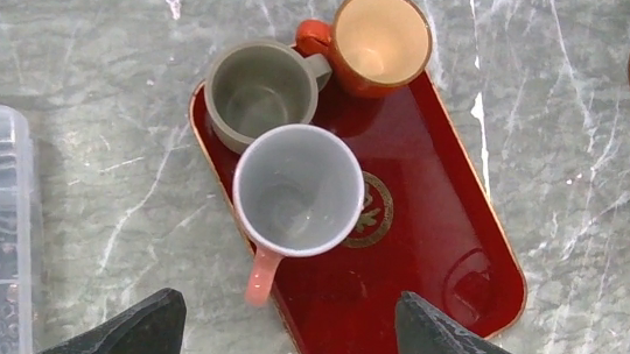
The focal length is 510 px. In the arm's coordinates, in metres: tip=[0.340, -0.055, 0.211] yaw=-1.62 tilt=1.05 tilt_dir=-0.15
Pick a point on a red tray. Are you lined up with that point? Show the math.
Red tray: pixel (427, 247)
Going straight down, the gripper lands at: (255, 306)
Error right in the picture: about 0.127 m
Error up in the picture: about 0.044 m
Picture right, in the arm's axes = (cos(yaw), sin(yaw)) = (cos(-1.62), sin(-1.62)) = (-0.049, -0.999)
Picture up, in the arm's axes = (-sin(yaw), cos(yaw)) = (0.999, -0.049)
Move = error right * picture right + error up * picture up = 0.127 * (-0.049, -0.999) + 0.044 * (0.999, -0.049) = (0.038, -0.129) m
Goal = tip + move = (0.340, -0.055) + (0.038, -0.129) = (0.378, -0.184) m
Length of the move = sqrt(0.038^2 + (-0.129)^2) = 0.134 m
Lined up (within 0.02 m)? 0.134 >= 0.02, so no
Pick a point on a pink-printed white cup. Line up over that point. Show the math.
Pink-printed white cup: pixel (296, 175)
Going straight down, the gripper lands at: (255, 306)
Error right in the picture: about 0.025 m
Error up in the picture: about 0.081 m
Picture right, in the arm's axes = (cos(yaw), sin(yaw)) = (cos(-1.62), sin(-1.62)) = (-0.049, -0.999)
Picture up, in the arm's axes = (-sin(yaw), cos(yaw)) = (0.999, -0.049)
Move = error right * picture right + error up * picture up = 0.025 * (-0.049, -0.999) + 0.081 * (0.999, -0.049) = (0.080, -0.029) m
Goal = tip + move = (0.340, -0.055) + (0.080, -0.029) = (0.420, -0.084) m
Length of the move = sqrt(0.080^2 + (-0.029)^2) = 0.085 m
Lined up to begin with (within 0.02 m)? 0.085 >= 0.02, so no
